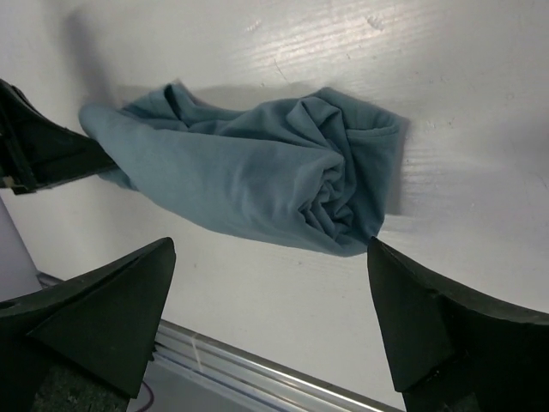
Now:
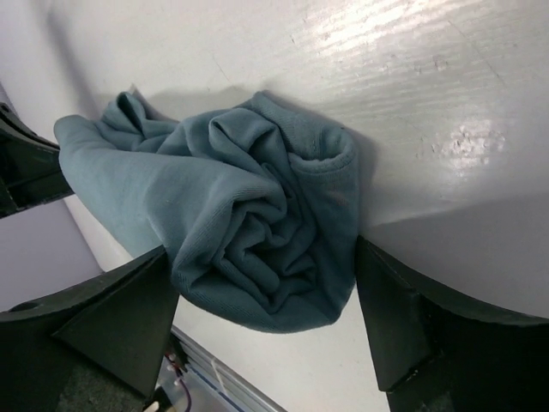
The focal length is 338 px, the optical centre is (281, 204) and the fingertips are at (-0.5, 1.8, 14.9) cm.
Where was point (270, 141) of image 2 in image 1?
[334, 120]
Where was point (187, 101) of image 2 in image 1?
[236, 93]
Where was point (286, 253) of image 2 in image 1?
[336, 204]
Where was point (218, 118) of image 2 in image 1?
[305, 102]
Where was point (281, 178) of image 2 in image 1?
[338, 144]
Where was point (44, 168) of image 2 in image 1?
[60, 150]
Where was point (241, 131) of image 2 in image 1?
[318, 113]
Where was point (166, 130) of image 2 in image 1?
[216, 117]
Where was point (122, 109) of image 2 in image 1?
[166, 98]
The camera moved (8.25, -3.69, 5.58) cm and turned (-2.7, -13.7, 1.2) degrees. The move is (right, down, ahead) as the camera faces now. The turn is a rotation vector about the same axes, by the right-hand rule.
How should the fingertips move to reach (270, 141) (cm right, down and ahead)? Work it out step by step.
Match in image 1: (334, 120)
Lens distortion: small
Without the rotation = (334, 120) rotated by (2.7, 13.7, -1.2) degrees = (421, 94)
Shift in x = 421 − 270 = 151 px
Pixels from centre = 421 − 281 = 140 px
Depth = (focal length × move right − pixels from centre × move ahead) ÷ shift = (338 × 8.25 − 140 × 5.58) ÷ 151 = (2788.5 − 781.2) ÷ 151 = 2007.3 ÷ 151 = 13.3 cm
Right of the camera = (x − centre x) × depth ÷ focal length = (270 − 281) × 13.3 ÷ 338 = -0.4 cm
Down from the camera = (y − centre y) × depth ÷ focal length = (141 − 204) × 13.3 ÷ 338 = -2.5 cm
From the fingertips = (right, down, depth) − fingertips = (-0.4, -2.5, 13.3) − (-0.5, 1.8, 14.9) = (0.1, -4.3, -1.6) cm
Between the fingers? no
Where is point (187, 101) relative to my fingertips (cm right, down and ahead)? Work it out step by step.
Match in image 1: (236, 93)
Lens distortion: small
Without the rotation = (236, 93) rotated by (2.7, 13.7, -1.2) degrees = (315, 76)
Shift in x = 315 − 187 = 128 px
Pixels from centre = 315 − 281 = 34 px
Depth = (focal length × move right − pixels from centre × move ahead) ÷ shift = (338 × 8.25 − 34 × 5.58) ÷ 128 = (2788.5 − 189.72) ÷ 128 = 2598.78 ÷ 128 = 20.3 cm
Right of the camera = (x − centre x) × depth ÷ focal length = (187 − 281) × 20.3 ÷ 338 = -5.6 cm
Down from the camera = (y − centre y) × depth ÷ focal length = (101 − 204) × 20.3 ÷ 338 = -6.2 cm
From the fingertips = (right, down, depth) − fingertips = (-5.6, -6.2, 20.3) − (-0.5, 1.8, 14.9) = (-5.1, -8.0, 5.4) cm
Between the fingers? no
